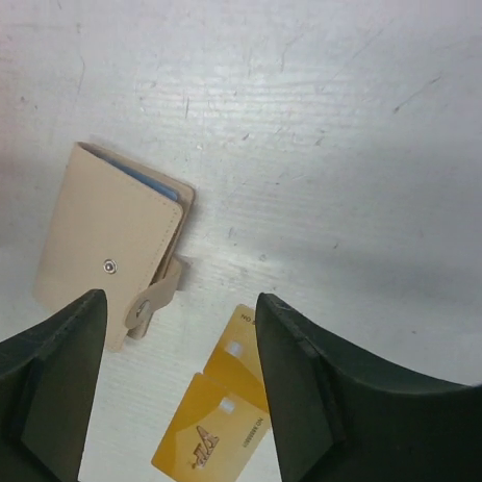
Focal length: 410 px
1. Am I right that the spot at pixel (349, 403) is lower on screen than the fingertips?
yes
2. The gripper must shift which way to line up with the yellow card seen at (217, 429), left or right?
right
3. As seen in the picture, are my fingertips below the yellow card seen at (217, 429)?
no
